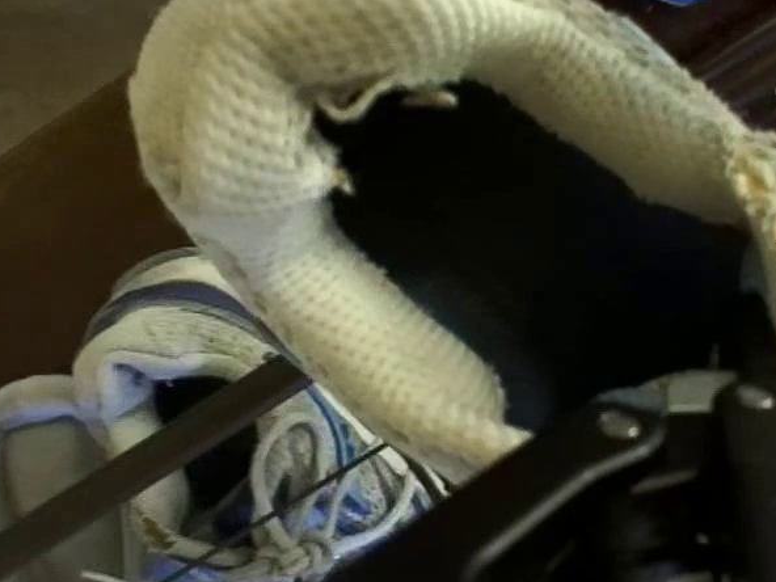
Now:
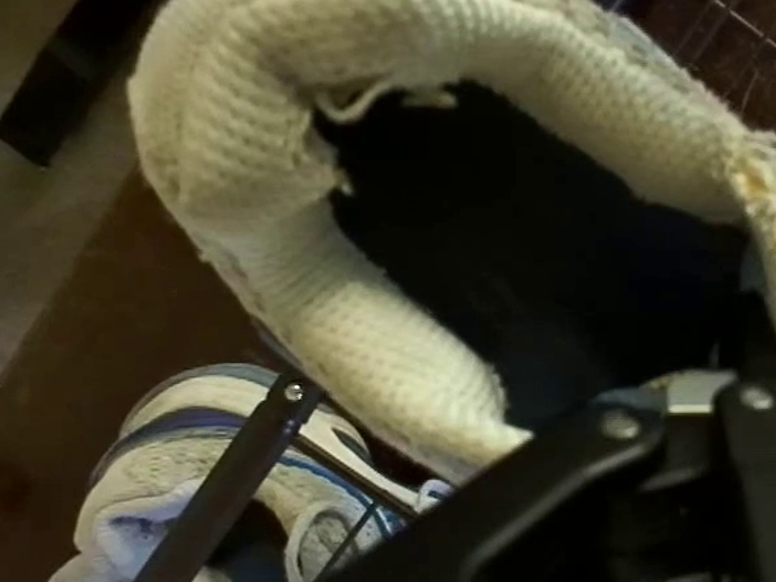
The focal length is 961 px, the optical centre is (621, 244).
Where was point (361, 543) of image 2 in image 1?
[320, 460]
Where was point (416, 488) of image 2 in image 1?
hidden
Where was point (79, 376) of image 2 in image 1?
[58, 198]
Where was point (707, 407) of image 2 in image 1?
moved
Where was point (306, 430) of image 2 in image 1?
hidden
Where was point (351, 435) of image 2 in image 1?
hidden
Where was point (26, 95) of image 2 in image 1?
out of view
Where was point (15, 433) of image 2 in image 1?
out of view
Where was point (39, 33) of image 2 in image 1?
out of view
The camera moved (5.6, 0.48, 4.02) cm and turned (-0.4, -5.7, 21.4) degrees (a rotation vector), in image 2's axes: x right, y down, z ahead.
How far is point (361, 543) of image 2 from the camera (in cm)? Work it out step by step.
Match in image 1: (320, 460)
Lens distortion: small
Corrected for the turn = (320, 460) rotated by (0.4, 5.7, -21.4) degrees = (515, 524)
Parallax in x = 515 - 361 = 154 px
Pixels from centre = 515 - 621 = -106 px
Depth = (focal length * move right - pixels from centre * move ahead) / parallax = (961 * 5.6 - (-106) * 4.02) / 154 = (5381.6 - (-426.12)) / 154 = 5807.72 / 154 = 37.7 cm
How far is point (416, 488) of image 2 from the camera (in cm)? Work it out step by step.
Match in image 1: hidden, so can't triangulate
Estimated depth ≈ 38.6 cm
